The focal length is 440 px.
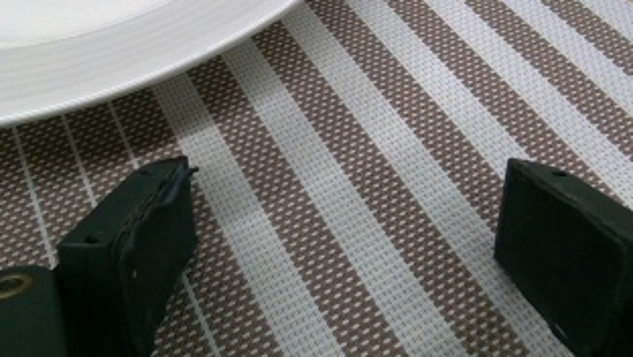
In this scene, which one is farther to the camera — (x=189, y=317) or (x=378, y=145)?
(x=378, y=145)

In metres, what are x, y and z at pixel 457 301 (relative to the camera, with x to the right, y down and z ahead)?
(0.031, 0.027, 0.099)

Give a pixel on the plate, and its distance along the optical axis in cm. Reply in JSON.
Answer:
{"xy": [84, 15], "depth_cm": 13.3}

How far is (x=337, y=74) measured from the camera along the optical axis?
5.08 inches

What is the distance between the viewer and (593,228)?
0.067m

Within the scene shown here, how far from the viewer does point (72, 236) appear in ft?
0.204

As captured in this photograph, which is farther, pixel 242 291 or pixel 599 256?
pixel 242 291

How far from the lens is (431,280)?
0.101 meters

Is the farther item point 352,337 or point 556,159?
point 556,159

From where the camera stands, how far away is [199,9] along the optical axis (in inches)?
3.98

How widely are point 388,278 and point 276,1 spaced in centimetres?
6.6

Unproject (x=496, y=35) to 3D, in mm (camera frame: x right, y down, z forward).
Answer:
(56, -45, 137)

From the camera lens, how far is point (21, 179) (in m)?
0.112

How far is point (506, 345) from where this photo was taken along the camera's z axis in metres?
0.095

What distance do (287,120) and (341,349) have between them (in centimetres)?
6.0

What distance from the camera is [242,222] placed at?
4.22 inches

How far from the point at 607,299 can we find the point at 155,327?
7.0 cm

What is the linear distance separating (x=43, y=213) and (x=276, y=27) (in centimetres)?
8.5
